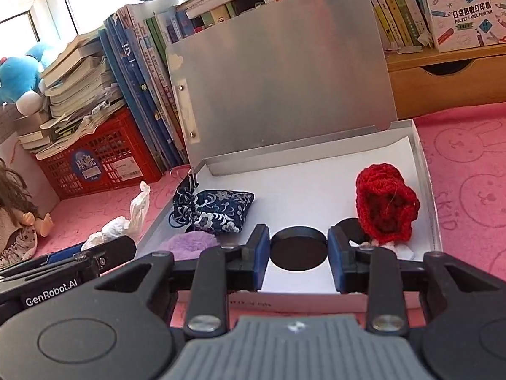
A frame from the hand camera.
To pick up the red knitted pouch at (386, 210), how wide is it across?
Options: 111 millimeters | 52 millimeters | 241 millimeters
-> 52 millimeters
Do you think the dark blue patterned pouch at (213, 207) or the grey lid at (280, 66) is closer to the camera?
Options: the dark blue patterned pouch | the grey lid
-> the dark blue patterned pouch
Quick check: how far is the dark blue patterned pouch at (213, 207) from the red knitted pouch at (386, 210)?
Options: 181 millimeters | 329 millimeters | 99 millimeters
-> 181 millimeters
